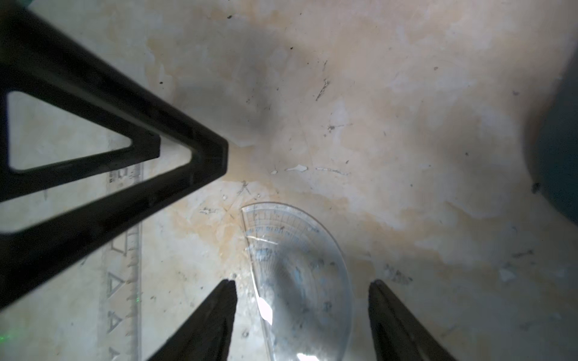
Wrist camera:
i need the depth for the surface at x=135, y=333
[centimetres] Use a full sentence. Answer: In camera coordinates, the surface at x=135, y=333 has a depth of 13.4 centimetres.
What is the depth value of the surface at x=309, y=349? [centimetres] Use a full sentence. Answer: The distance from the camera to the surface at x=309, y=349 is 11.3 centimetres.
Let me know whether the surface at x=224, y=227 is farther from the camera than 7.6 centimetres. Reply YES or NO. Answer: YES
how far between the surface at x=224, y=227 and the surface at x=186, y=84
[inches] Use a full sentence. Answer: The actual distance between the surface at x=224, y=227 and the surface at x=186, y=84 is close to 4.5 inches.
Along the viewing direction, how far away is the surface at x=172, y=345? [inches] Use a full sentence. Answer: The distance between the lens and the surface at x=172, y=345 is 2.4 inches.
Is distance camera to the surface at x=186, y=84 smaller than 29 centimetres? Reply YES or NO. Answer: YES
